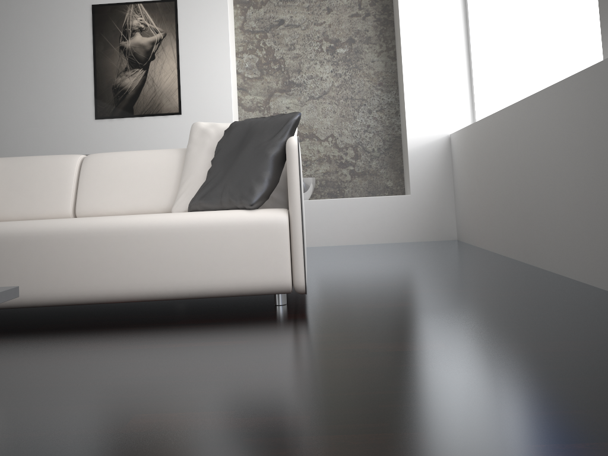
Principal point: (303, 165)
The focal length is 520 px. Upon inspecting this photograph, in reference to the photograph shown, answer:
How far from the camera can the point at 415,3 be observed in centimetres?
441

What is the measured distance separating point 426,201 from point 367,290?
2.19 meters

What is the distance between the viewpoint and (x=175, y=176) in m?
2.58

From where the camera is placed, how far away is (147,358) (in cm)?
144

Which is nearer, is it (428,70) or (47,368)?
(47,368)

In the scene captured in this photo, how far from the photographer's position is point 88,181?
8.48 feet

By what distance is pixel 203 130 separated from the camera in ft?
8.60

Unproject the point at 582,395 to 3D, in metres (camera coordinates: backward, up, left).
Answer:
(-1.04, -0.46, -0.55)

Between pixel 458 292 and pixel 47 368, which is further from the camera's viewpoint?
pixel 458 292

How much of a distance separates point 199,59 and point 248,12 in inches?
27.0

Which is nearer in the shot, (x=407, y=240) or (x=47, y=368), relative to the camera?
(x=47, y=368)

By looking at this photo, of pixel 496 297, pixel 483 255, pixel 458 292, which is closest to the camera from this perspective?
pixel 496 297

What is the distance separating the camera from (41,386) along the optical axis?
4.11ft

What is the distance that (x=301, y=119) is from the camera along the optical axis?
4.68 m

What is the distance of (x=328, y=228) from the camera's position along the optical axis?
14.2 ft

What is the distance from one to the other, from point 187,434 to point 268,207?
1.47 m

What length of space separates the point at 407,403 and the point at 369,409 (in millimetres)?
80

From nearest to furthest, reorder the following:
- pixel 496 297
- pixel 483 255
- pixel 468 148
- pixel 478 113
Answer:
pixel 496 297
pixel 483 255
pixel 468 148
pixel 478 113

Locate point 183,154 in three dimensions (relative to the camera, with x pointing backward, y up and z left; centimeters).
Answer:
(-264, 5, 61)

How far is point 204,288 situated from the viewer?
196 cm

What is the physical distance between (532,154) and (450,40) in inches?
78.8

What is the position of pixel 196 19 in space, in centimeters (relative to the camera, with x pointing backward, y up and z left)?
(-448, 125, 92)

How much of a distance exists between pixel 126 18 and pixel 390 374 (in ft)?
13.5
